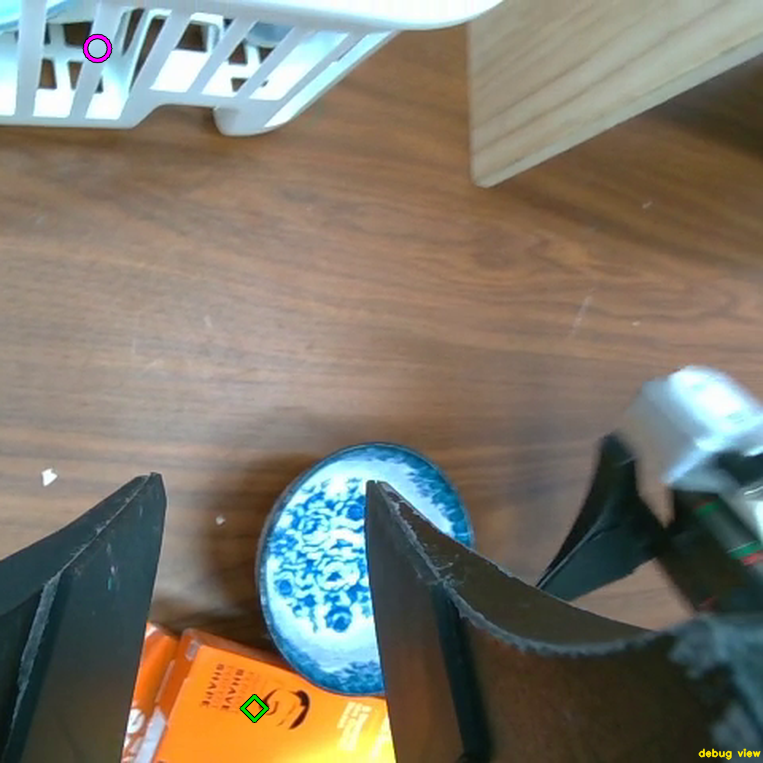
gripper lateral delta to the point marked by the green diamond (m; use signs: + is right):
-0.010
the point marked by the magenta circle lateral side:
left
